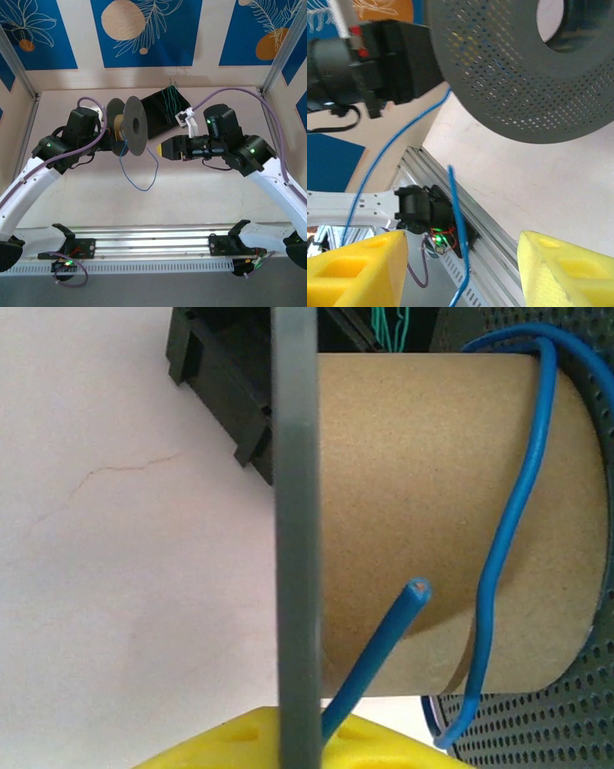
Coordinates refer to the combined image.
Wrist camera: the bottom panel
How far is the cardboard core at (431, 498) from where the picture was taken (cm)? 9.5cm.
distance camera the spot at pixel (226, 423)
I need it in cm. 41.6cm.
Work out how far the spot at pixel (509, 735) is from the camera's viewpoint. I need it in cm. 13.5cm.
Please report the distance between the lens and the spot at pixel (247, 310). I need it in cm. 45.6cm.
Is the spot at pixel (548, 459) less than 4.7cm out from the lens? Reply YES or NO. NO.
